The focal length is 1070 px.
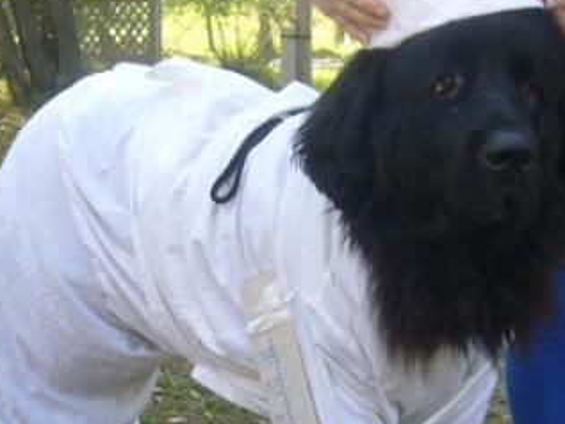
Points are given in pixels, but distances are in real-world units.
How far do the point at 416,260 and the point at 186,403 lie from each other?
199 centimetres

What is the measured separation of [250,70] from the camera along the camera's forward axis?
17.7m

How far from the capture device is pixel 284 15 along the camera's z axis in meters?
21.5

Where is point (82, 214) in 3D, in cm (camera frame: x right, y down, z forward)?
(-49, 1, 260)

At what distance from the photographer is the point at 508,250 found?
6.83ft

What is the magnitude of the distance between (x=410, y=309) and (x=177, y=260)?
0.59 meters

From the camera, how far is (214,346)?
2347mm

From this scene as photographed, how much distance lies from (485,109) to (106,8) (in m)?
16.7

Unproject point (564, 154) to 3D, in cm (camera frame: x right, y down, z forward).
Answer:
(56, -12, 214)

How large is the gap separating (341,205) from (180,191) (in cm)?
48

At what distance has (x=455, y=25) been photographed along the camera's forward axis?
6.26 feet

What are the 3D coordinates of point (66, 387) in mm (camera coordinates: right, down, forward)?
(-571, 465, 2811)

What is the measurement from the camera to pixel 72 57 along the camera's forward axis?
12894mm

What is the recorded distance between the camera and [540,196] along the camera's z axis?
2024mm

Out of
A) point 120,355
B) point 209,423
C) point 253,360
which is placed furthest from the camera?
point 209,423

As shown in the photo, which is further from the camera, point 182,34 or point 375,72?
point 182,34

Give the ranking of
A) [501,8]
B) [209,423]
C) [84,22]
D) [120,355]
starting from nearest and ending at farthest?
[501,8]
[120,355]
[209,423]
[84,22]

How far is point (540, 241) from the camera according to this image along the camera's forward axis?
2.12 meters

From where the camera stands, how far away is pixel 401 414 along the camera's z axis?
7.39ft

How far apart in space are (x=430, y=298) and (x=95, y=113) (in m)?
1.06

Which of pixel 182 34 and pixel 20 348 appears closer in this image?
pixel 20 348

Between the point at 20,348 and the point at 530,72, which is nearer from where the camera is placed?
the point at 530,72

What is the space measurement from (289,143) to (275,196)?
0.44 ft
